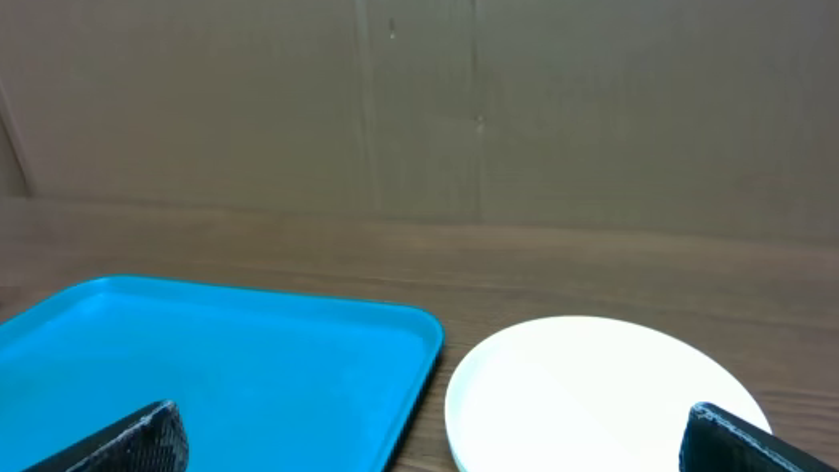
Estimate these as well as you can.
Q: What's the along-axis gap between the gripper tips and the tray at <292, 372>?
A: 0.256 m
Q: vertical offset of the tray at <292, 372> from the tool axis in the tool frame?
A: 0.193 m down
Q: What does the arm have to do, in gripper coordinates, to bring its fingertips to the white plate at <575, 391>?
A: 0.097 m to the right / 0.169 m down / 0.207 m forward
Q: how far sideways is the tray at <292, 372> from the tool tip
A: 0.111 m to the left
